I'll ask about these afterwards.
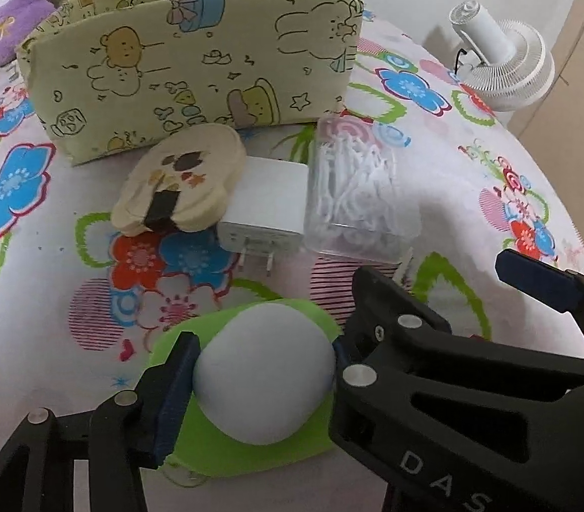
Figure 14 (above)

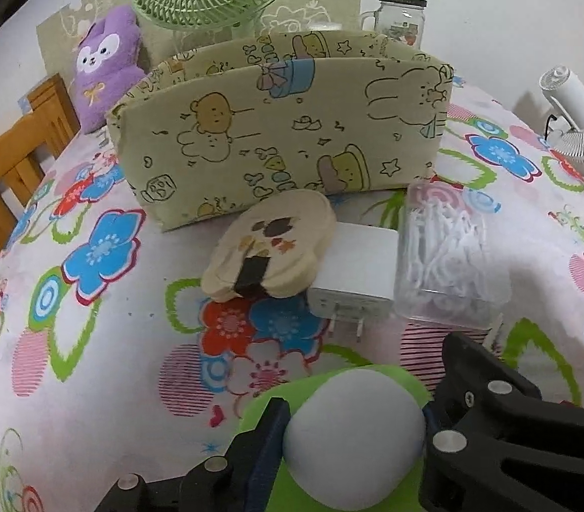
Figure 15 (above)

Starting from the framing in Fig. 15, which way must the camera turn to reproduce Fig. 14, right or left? right
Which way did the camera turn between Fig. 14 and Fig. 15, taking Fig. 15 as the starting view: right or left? right
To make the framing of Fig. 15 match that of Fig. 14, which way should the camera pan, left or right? right
